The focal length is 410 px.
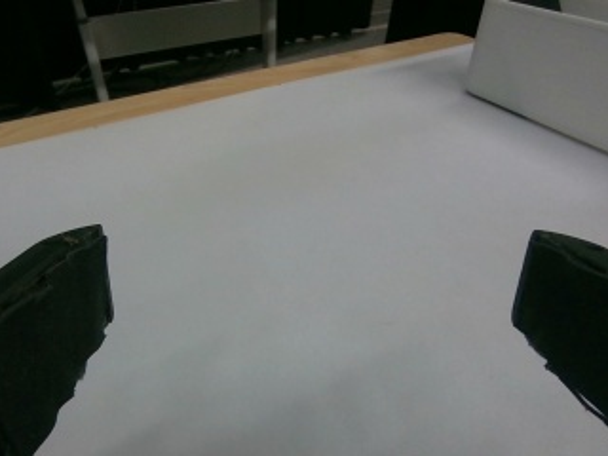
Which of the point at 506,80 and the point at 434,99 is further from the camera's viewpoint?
the point at 434,99

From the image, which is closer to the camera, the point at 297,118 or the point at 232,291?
the point at 232,291

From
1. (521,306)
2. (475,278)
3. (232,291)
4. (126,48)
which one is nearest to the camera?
(521,306)

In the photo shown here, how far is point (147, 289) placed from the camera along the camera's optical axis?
0.230m

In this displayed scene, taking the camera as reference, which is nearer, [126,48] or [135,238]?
[135,238]

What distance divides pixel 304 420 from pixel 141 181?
0.214 meters

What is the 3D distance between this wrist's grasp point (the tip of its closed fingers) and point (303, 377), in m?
0.105

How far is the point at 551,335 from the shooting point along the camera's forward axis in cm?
8.4

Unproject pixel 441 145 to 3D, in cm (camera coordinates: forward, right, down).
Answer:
(37.3, 12.1, -7.3)

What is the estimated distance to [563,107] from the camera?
386mm

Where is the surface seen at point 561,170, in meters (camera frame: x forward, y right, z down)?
(0.355, 0.211, -0.048)

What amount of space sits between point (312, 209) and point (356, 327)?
3.98 inches

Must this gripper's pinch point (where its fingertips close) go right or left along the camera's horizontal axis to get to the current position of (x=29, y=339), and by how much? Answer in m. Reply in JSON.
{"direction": "left", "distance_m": 0.043}

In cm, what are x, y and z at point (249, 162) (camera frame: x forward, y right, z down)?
(33.6, -4.5, -5.4)

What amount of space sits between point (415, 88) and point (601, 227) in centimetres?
24.2

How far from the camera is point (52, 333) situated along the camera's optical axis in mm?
64

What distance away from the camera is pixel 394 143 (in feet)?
1.224

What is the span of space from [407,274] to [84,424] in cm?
18.6

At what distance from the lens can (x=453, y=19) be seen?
1390 millimetres

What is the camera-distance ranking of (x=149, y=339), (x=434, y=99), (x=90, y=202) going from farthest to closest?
(x=434, y=99)
(x=90, y=202)
(x=149, y=339)

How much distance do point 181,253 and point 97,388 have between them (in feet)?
0.304

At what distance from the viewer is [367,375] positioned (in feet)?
0.660

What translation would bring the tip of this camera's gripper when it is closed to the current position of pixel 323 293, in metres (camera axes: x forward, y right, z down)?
(0.124, 0.010, 0.030)

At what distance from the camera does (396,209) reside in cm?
30.1

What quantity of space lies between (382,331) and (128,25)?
167.2cm

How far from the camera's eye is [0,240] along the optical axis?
251 millimetres

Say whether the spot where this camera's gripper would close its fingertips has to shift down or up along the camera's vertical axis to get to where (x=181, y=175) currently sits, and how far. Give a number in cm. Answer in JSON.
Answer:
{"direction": "up", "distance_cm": 4.9}
